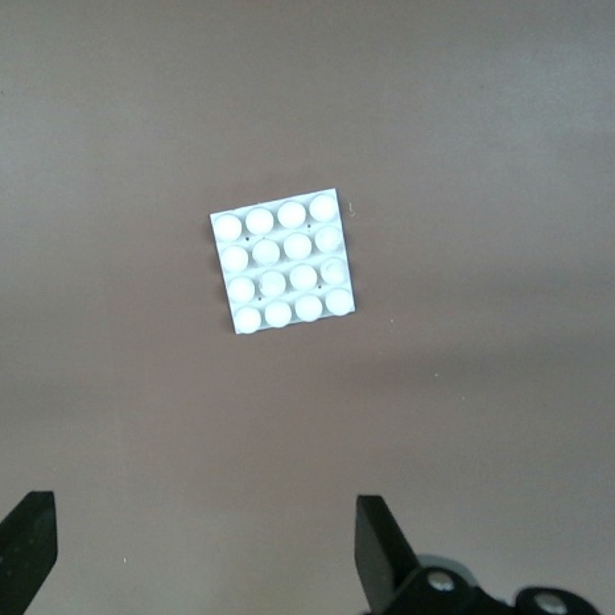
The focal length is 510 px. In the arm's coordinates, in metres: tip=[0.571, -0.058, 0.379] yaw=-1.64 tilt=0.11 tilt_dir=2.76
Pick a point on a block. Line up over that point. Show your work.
Block: pixel (281, 247)
Going straight down, the gripper lands at: (242, 297)
Gap right in the picture ≈ 0.040 m
Gap up in the picture ≈ 0.050 m
Picture right, in the arm's axes = (cos(yaw), sin(yaw)) = (cos(-1.64), sin(-1.64)) = (-0.069, -0.998)
Picture up, in the arm's axes = (-sin(yaw), cos(yaw)) = (0.998, -0.069)
Move = gap right × picture right + gap up × picture up = 0.040 × (-0.069, -0.998) + 0.050 × (0.998, -0.069) = (0.047, -0.043) m
Target = tip + move = (0.571, -0.058) + (0.047, -0.043) = (0.618, -0.101) m
Length of the move = √(0.047² + (-0.043)²) = 0.064 m
Lined up before the move (within 0.02 m)? 0.064 ≥ 0.02, so no
